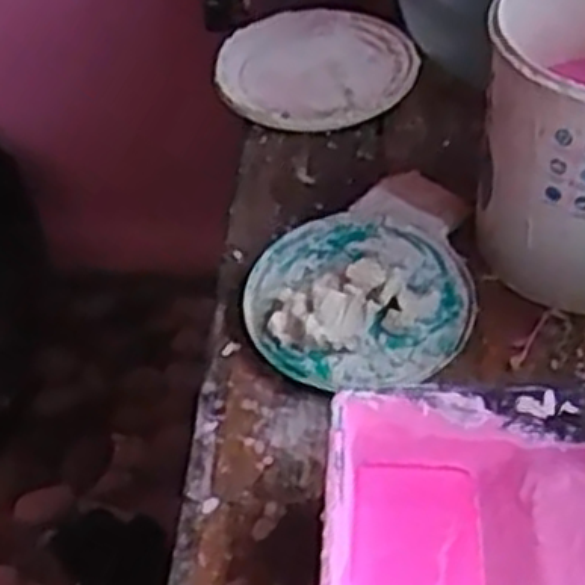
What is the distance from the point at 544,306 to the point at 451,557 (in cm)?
25.1

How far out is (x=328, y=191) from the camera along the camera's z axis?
85.1cm

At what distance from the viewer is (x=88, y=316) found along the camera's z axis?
6.151 feet

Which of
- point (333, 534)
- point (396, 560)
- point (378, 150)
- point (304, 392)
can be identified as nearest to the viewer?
point (333, 534)

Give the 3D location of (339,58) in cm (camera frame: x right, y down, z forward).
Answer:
(4.4, -21.4, 97.3)

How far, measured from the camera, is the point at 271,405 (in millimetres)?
698

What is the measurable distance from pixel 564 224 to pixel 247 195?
0.270m

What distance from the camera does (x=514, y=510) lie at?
0.585 metres

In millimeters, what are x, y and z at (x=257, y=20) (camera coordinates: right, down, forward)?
(-33, -268, 1064)

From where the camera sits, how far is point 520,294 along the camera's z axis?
0.774 metres

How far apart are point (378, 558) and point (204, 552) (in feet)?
0.348

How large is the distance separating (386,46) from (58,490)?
84.9cm

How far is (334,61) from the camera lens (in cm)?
96.8

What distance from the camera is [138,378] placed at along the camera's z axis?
1747mm

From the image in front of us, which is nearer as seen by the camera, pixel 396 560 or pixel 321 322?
pixel 396 560

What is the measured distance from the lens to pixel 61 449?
1.540 meters

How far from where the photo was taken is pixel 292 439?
674mm

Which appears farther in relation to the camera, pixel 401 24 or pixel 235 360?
pixel 401 24

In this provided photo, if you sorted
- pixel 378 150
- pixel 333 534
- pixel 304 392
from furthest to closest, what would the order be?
pixel 378 150 → pixel 304 392 → pixel 333 534

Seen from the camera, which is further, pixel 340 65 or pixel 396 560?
pixel 340 65

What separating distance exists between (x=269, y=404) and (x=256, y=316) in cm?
7.2

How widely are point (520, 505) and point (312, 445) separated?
0.477 ft

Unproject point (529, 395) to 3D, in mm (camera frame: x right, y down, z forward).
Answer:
(136, 59, 588)
